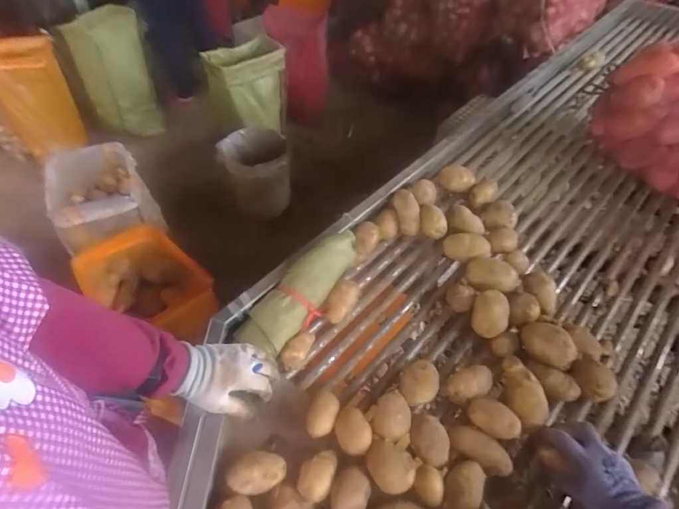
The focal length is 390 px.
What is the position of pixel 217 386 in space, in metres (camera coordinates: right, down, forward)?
(-0.169, 0.182, 0.544)

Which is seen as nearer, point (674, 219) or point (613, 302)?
point (613, 302)

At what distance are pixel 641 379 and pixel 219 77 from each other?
1872 mm

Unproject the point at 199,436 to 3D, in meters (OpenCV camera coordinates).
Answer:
(-0.194, 0.252, 0.545)

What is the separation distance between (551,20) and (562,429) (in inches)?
86.20

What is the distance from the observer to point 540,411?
565 mm

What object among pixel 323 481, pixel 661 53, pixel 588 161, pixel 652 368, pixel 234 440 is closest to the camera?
pixel 323 481

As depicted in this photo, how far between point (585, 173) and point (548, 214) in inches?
7.54

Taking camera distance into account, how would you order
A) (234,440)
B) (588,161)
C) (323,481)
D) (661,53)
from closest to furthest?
(323,481) → (234,440) → (661,53) → (588,161)

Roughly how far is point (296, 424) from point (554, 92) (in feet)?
4.008

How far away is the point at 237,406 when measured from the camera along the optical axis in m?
0.562

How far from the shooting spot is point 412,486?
20.61 inches

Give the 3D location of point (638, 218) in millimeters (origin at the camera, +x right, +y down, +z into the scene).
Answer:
(670, -81, 883)

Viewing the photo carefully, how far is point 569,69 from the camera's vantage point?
129.9 cm

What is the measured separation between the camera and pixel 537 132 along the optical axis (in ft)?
3.534

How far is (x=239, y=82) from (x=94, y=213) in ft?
3.420

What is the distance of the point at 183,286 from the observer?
101.8 cm

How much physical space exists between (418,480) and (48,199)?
1.109m

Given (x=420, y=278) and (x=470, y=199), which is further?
(x=470, y=199)

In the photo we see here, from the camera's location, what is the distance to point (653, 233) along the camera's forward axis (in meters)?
0.854

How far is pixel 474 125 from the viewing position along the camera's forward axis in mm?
1026

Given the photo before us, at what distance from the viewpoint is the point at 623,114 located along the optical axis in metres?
0.883

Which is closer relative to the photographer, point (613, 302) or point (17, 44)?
point (613, 302)
